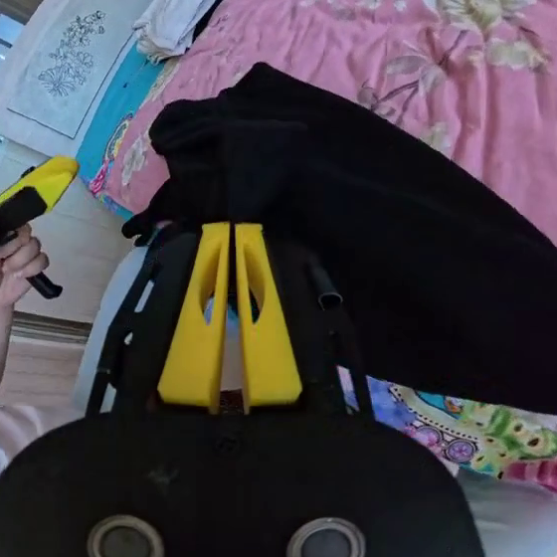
### How far would I have to move to get from the spot at pixel [14, 121] to the spot at pixel [265, 350] in a straight line? Answer in cm. Number only.
129.4

### How far is the spot at pixel [19, 170] from me, looking through this camera? Answer in cm. Number only.
78.3

### Estimate how far from the lens the spot at pixel [297, 8] is. Answer in cm. Number only.
31.7

### i need the depth for the spot at pixel [14, 121]
Answer in cm. Number only.
63.6

### Please give distance of the spot at pixel [3, 267] from the spot at pixel [129, 108]. Answer in cm. Number only.
70.5

